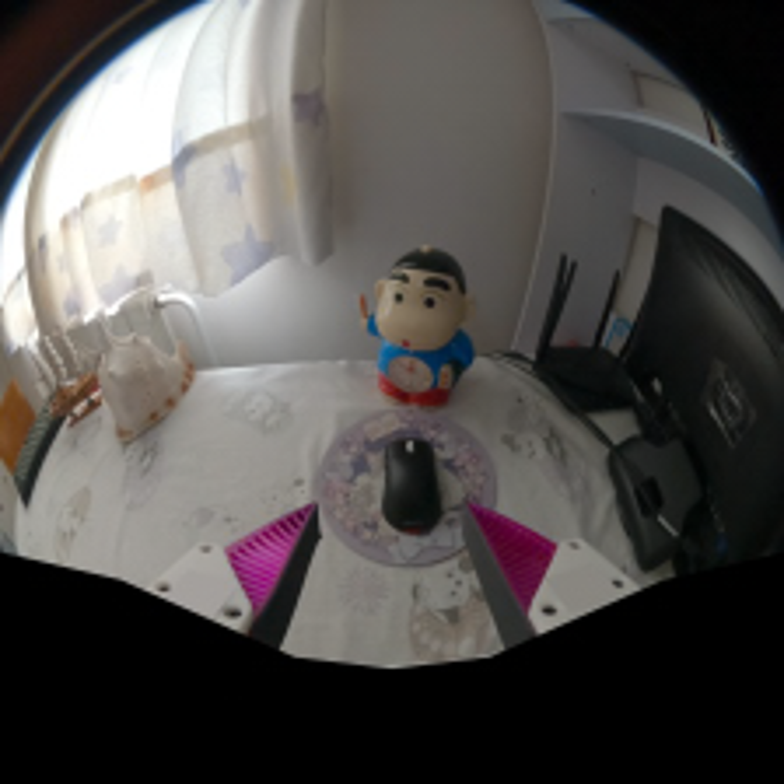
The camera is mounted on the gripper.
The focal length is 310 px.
If y grows downward from the top of the photo, does the mouse have a bigger y than the figurine?
Answer:
yes
If objects in the photo were listed from top to bottom, which of the figurine or the mouse would come later?
Answer:
the mouse
